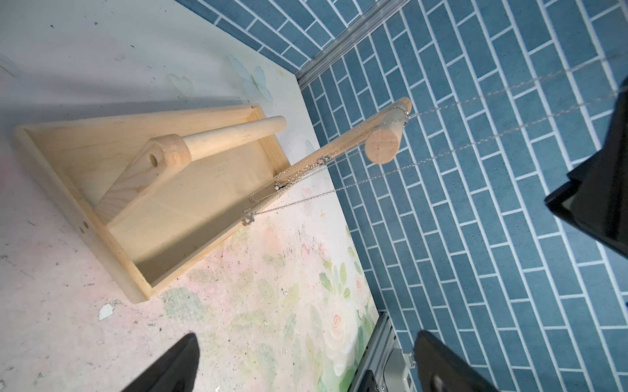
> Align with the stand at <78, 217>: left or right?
left
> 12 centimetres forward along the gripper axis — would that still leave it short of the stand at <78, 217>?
no
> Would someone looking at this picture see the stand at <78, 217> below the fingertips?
no
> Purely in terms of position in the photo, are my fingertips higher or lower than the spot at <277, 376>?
higher
